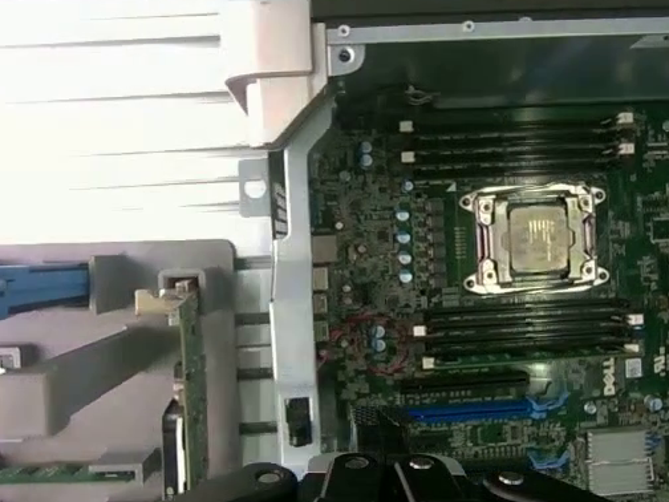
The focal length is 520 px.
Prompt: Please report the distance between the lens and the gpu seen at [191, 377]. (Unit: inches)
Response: 11.9 in

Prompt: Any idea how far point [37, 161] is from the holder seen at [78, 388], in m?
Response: 0.194 m

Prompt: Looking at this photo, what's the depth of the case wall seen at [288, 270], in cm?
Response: 21.6 cm

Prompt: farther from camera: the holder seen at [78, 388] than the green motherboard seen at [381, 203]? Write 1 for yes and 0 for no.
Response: 0

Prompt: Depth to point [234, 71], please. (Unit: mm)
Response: 209 mm

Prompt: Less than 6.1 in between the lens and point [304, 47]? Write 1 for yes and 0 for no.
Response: 0

